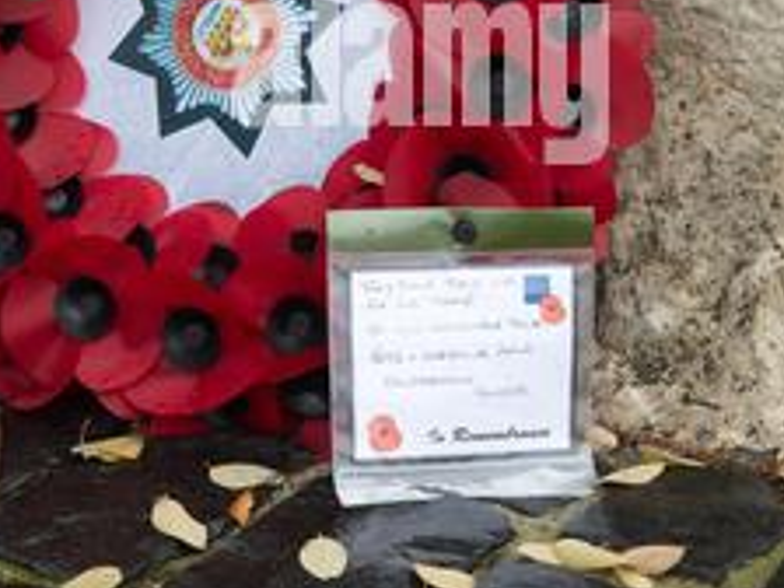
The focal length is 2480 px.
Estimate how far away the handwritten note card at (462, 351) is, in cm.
270.7
